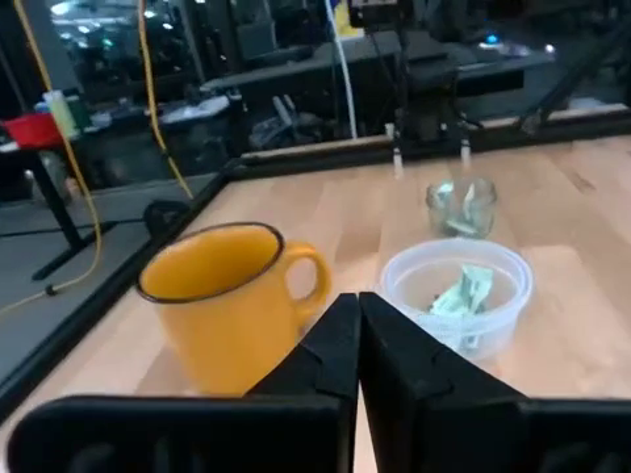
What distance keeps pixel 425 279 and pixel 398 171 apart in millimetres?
353

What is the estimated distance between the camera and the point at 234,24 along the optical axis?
1074 mm

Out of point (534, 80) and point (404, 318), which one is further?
point (534, 80)

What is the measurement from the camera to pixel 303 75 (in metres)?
1.024

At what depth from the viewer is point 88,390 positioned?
0.351 metres

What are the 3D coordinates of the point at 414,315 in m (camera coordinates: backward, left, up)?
(-0.282, -0.066, -0.053)

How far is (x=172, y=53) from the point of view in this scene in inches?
124.91

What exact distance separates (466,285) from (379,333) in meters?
0.280

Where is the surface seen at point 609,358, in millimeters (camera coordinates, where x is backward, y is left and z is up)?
(-284, -200, -83)

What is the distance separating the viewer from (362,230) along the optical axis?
0.520 m

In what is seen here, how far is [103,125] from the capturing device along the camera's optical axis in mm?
2136

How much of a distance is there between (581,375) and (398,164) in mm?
463

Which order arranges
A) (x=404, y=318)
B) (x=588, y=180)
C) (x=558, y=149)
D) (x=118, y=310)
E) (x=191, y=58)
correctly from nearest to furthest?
(x=404, y=318), (x=118, y=310), (x=588, y=180), (x=558, y=149), (x=191, y=58)

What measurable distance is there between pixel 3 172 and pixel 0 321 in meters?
2.318

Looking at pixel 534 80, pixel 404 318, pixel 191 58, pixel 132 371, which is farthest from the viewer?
pixel 191 58

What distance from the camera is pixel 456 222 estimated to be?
44.1 cm

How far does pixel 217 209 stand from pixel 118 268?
203mm

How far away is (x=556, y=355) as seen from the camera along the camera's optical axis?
295 millimetres

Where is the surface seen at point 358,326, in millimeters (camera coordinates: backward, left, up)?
(-85, -8, -18)

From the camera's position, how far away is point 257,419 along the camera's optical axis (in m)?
0.035

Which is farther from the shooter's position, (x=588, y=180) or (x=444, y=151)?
(x=444, y=151)

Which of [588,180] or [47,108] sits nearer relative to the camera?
[588,180]

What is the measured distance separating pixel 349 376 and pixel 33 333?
243.6 cm
